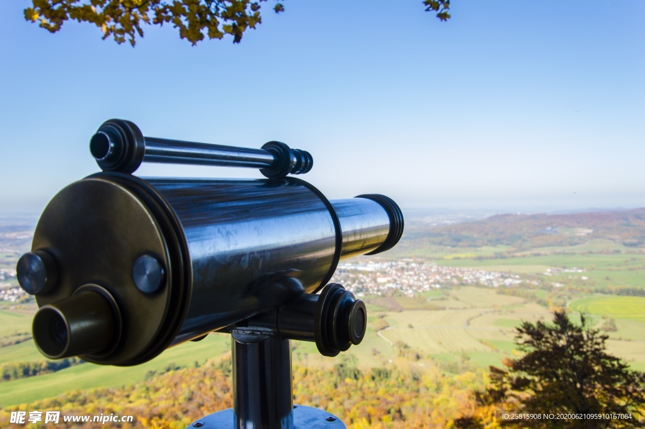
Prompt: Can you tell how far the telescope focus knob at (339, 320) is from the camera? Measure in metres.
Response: 0.843

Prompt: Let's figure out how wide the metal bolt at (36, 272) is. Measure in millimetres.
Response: 41

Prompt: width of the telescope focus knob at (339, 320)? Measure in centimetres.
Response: 8.2

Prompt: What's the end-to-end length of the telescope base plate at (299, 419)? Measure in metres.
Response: 0.209

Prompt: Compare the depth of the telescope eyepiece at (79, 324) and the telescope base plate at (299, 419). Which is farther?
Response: telescope base plate

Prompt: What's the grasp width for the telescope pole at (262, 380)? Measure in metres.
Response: 0.071

